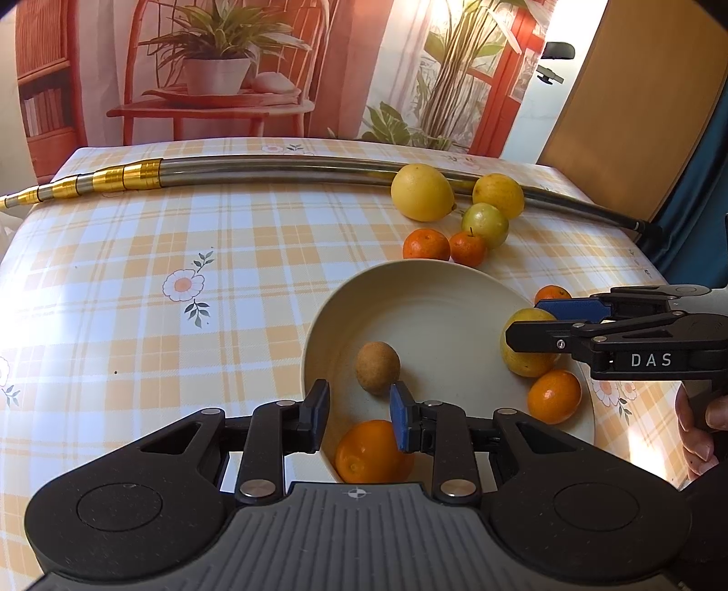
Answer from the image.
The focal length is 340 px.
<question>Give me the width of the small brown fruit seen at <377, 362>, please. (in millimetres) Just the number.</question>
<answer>25</answer>
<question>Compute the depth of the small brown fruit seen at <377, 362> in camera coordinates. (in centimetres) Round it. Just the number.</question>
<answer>19</answer>
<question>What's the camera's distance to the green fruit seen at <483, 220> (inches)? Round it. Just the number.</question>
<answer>12</answer>
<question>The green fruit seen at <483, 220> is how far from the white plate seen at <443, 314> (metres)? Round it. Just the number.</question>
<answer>0.11</answer>
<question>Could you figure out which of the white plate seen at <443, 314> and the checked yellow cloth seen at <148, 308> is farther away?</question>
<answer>white plate</answer>
